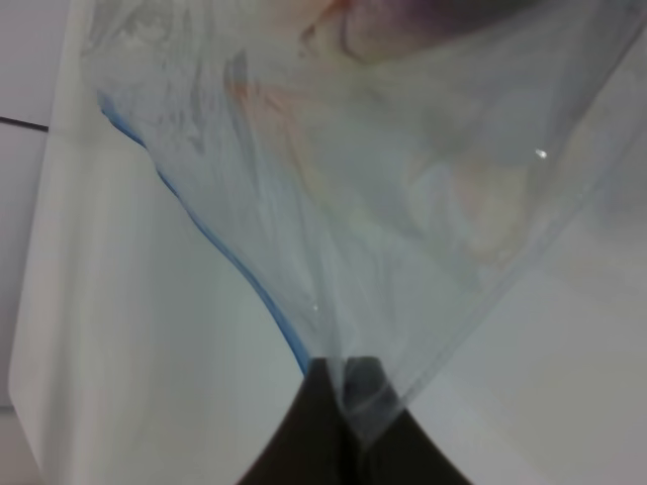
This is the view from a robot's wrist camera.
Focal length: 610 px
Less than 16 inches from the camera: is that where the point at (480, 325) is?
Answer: yes
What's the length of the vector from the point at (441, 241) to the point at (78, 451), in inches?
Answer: 15.5 inches
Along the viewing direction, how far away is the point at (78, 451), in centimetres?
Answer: 48.3 centimetres
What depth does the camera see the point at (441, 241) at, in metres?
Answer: 0.206 metres
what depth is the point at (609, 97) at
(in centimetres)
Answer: 16.6 centimetres
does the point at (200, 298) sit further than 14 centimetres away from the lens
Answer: yes
